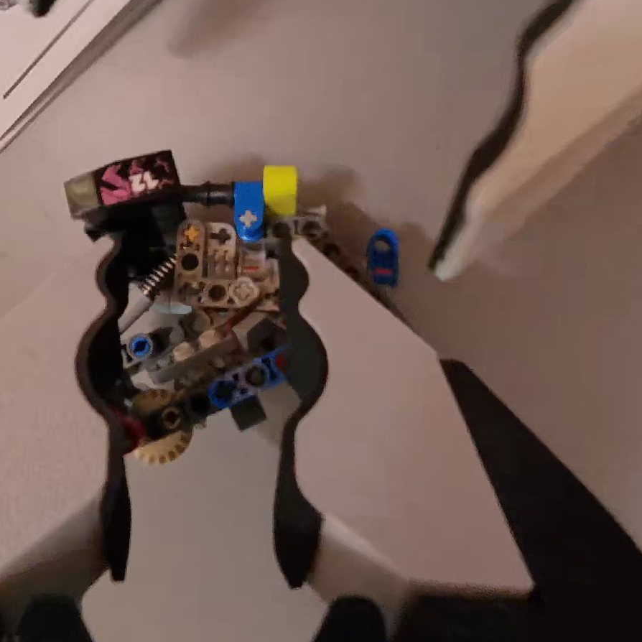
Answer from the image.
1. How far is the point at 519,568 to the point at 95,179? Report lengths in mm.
113 mm.
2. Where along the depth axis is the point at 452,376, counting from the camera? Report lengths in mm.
99 mm.
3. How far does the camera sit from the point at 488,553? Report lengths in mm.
72 mm.
